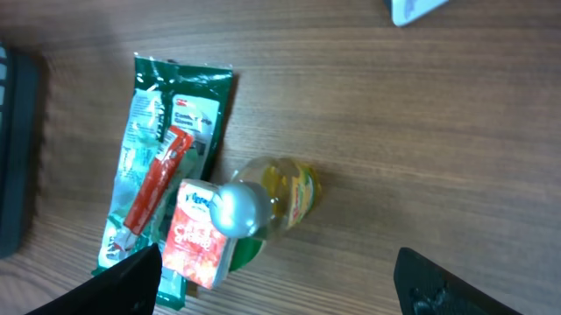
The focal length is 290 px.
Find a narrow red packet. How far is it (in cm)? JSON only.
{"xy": [197, 255], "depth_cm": 22.2}
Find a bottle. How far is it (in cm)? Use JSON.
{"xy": [269, 196], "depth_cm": 17.6}
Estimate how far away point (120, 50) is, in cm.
39.4
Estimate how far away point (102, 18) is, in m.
0.406
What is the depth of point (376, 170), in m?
0.287
